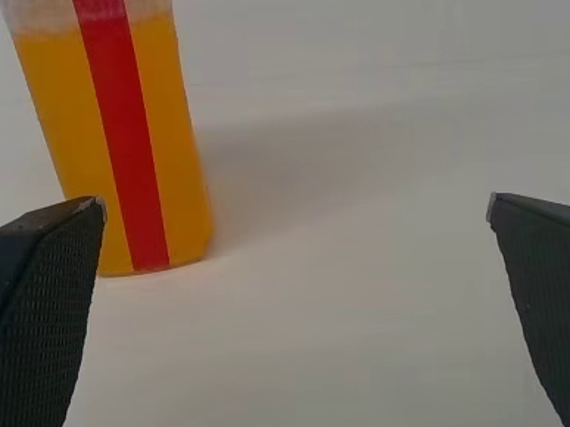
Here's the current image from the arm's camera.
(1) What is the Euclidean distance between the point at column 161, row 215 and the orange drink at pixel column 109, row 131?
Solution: 3.2 cm
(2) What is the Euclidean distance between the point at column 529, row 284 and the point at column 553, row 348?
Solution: 1.1 cm
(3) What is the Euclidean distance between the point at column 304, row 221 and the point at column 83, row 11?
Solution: 9.7 cm
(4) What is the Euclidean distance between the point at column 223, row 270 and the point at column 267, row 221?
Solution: 2.6 cm
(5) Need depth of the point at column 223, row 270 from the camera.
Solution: 18.1 cm
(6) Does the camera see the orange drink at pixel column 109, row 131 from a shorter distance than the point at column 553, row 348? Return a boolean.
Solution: false
